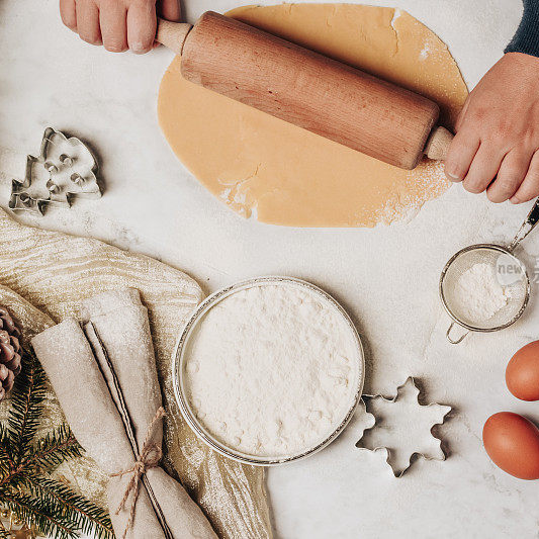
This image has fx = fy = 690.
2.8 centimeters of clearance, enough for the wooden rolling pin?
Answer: No.
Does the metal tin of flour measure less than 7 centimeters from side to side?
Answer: No.
